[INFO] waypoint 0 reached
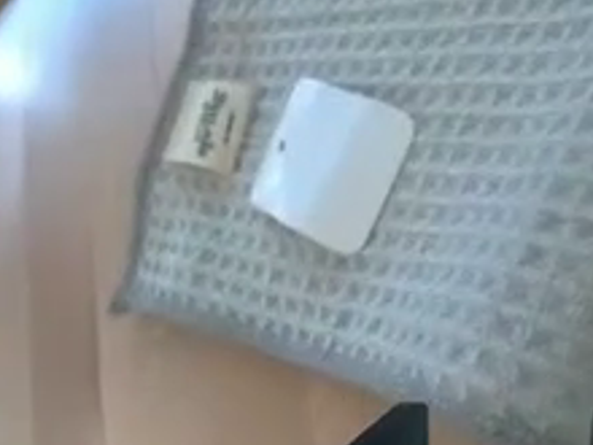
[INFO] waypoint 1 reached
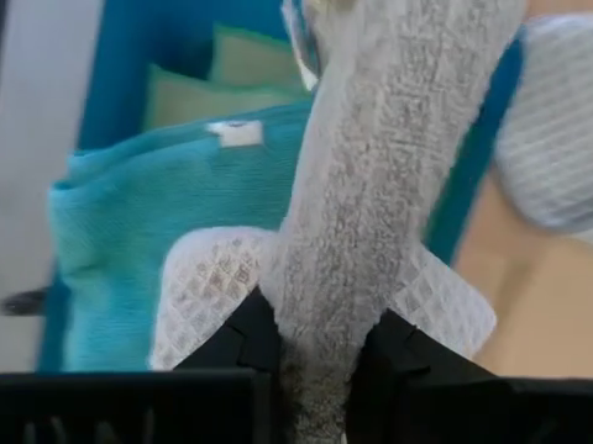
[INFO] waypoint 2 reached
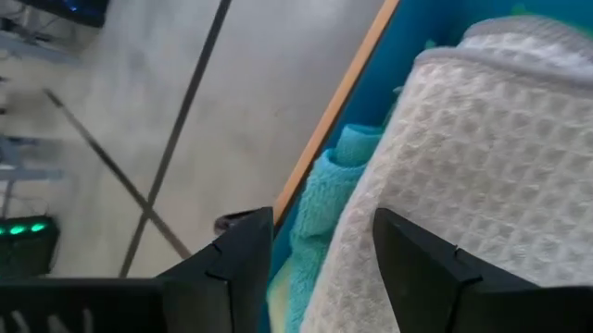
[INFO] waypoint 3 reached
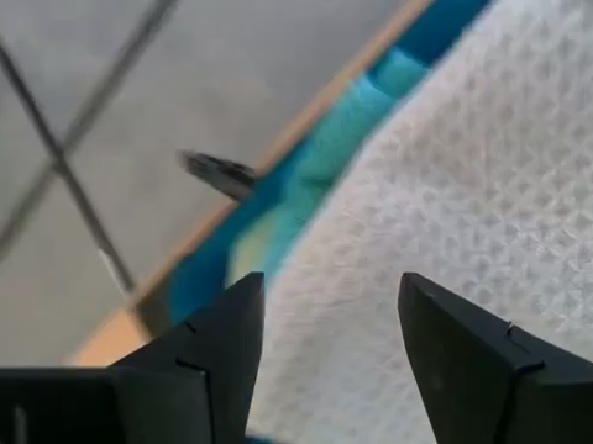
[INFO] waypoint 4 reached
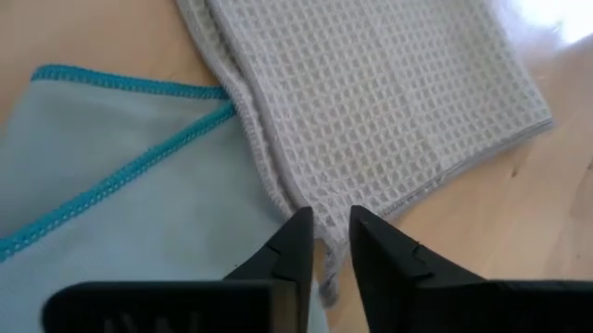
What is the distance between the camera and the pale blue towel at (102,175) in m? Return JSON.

{"estimate_m": 0.129}

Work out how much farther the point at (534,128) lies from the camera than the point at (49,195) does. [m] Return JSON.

{"estimate_m": 0.068}

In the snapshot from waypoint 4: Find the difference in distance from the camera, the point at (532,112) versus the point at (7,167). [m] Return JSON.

{"estimate_m": 0.070}

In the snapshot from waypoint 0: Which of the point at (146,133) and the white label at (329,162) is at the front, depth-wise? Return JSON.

{"estimate": "white label at (329,162)"}

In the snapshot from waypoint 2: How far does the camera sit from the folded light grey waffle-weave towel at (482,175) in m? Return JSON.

{"estimate_m": 0.109}

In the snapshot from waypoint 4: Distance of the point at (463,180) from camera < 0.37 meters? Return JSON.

{"estimate": true}

